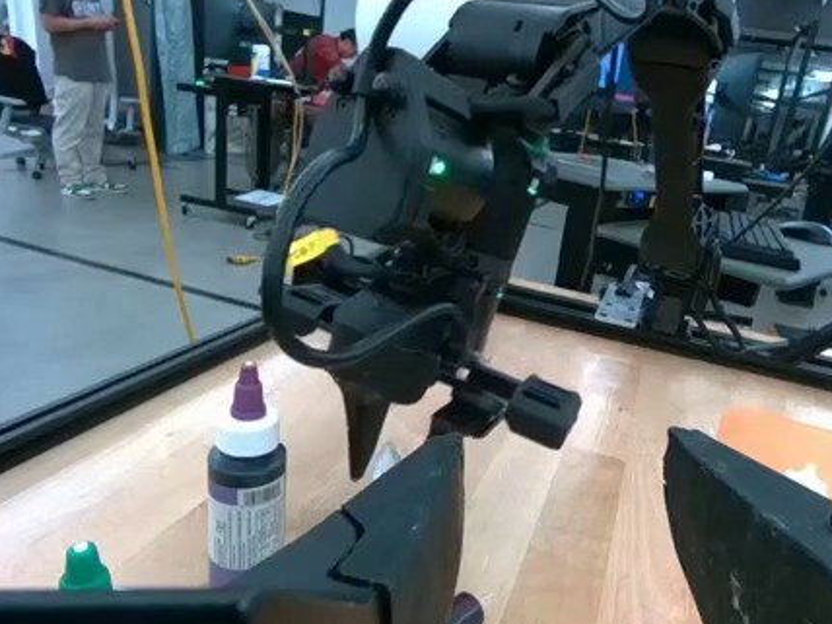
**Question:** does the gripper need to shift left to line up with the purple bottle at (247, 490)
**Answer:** yep

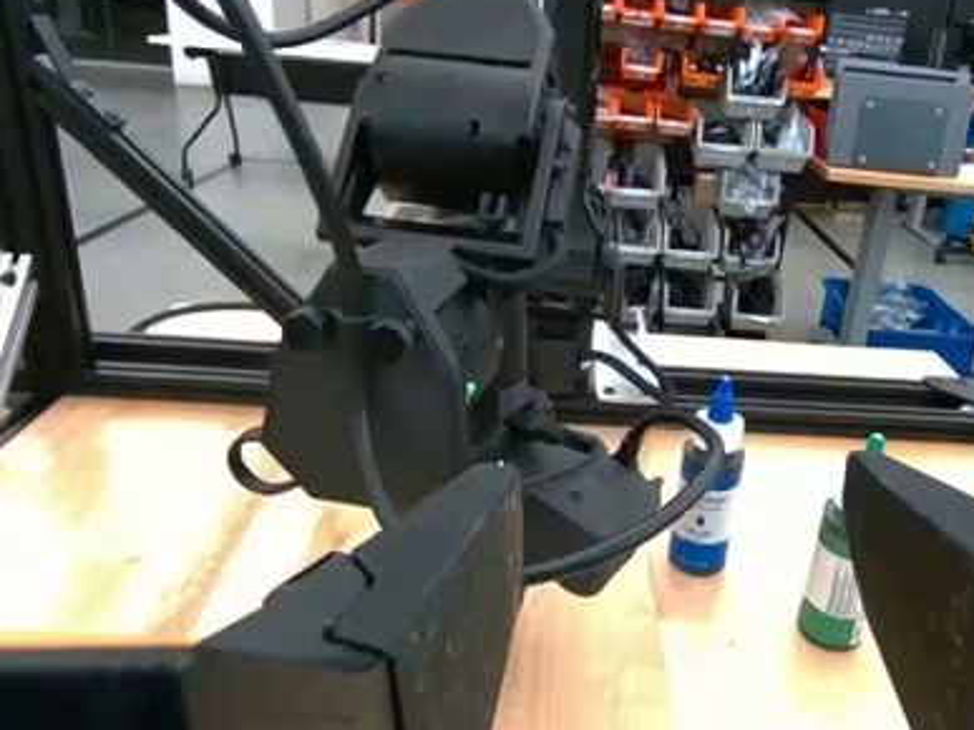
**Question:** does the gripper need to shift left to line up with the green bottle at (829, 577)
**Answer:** nope

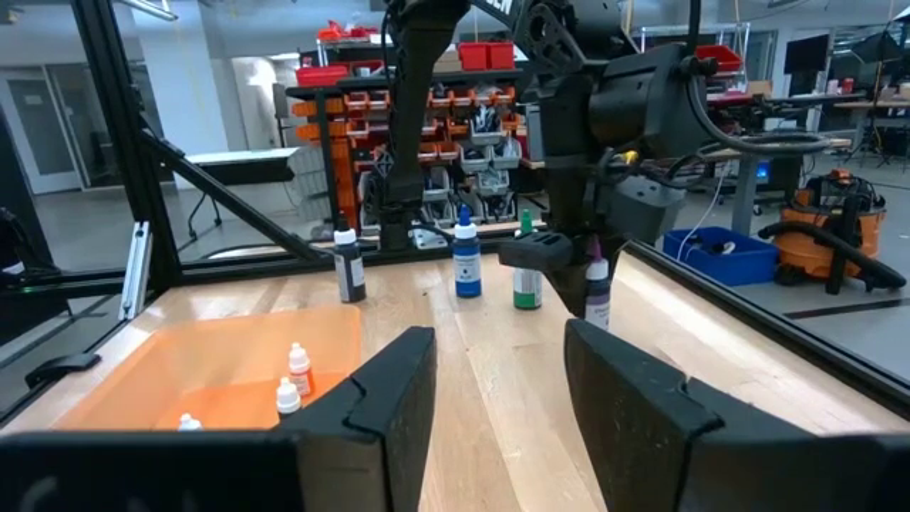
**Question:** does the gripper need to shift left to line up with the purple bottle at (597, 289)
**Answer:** nope

